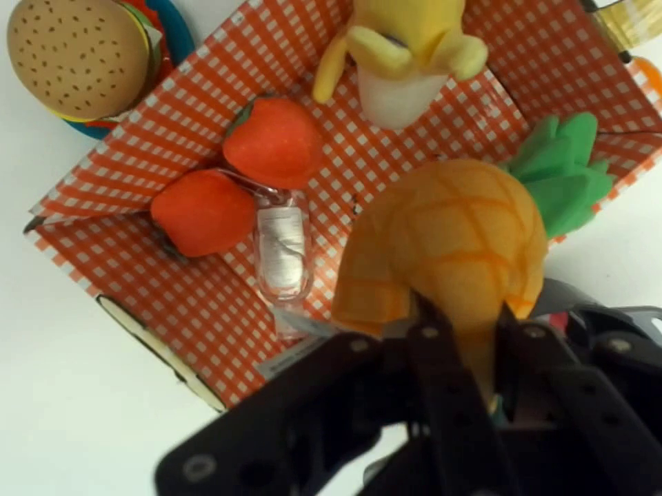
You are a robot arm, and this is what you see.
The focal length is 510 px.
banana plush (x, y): column 409, row 41
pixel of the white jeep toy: Not found.
